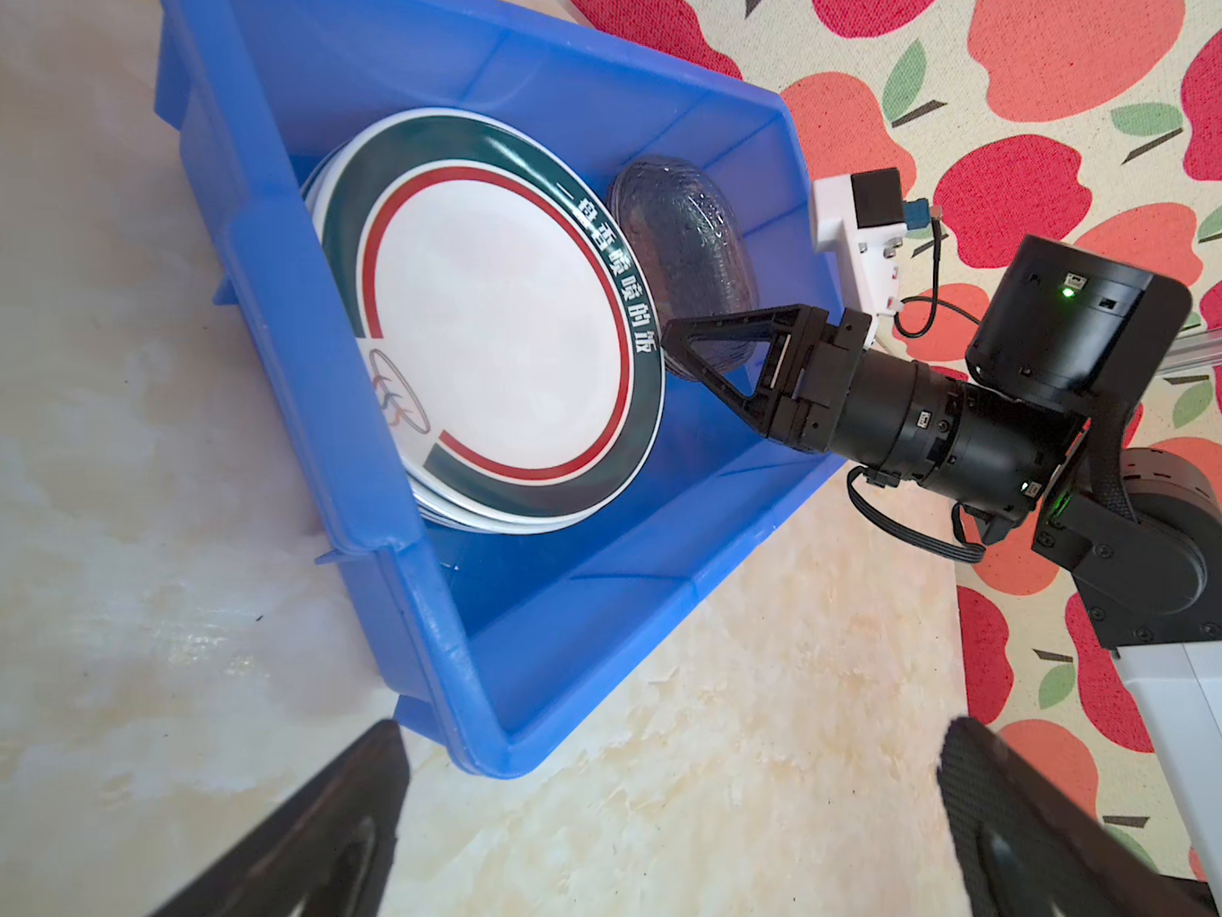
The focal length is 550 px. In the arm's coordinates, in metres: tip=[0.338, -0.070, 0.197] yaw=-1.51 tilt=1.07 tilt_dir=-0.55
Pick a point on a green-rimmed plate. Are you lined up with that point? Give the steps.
Green-rimmed plate: pixel (494, 293)
Where the gripper would land if lowered straight down: (426, 704)
Offset right in the image ≈ 0.032 m
Offset up in the image ≈ 0.161 m
Image right, in the arm's axes = (cos(yaw), sin(yaw)) = (cos(-1.51), sin(-1.51)) = (0.061, -0.998)
Image up, in the arm's axes = (-sin(yaw), cos(yaw)) = (0.998, 0.061)
Move = offset right × image right + offset up × image up = 0.032 × (0.061, -0.998) + 0.161 × (0.998, 0.061) = (0.163, -0.022) m
Goal = tip + move = (0.338, -0.070) + (0.163, -0.022) = (0.501, -0.092) m
Length of the move = √(0.163² + (-0.022)²) = 0.164 m
Lined up (within 0.02 m)? 0.164 ≥ 0.02, so no
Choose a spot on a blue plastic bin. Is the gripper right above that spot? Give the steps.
Blue plastic bin: pixel (313, 40)
Where the gripper would land if lowered straight down: (426, 704)
Offset right in the image ≈ -0.061 m
Offset up in the image ≈ 0.194 m
Image right, in the arm's axes = (cos(yaw), sin(yaw)) = (cos(-1.51), sin(-1.51)) = (0.061, -0.998)
Image up, in the arm's axes = (-sin(yaw), cos(yaw)) = (0.998, 0.061)
Move = offset right × image right + offset up × image up = -0.061 × (0.061, -0.998) + 0.194 × (0.998, 0.061) = (0.190, 0.073) m
Goal = tip + move = (0.338, -0.070) + (0.190, 0.073) = (0.528, 0.003) m
Length of the move = √(0.190² + 0.073²) = 0.204 m
Lined up (within 0.02 m)? 0.204 ≥ 0.02, so no
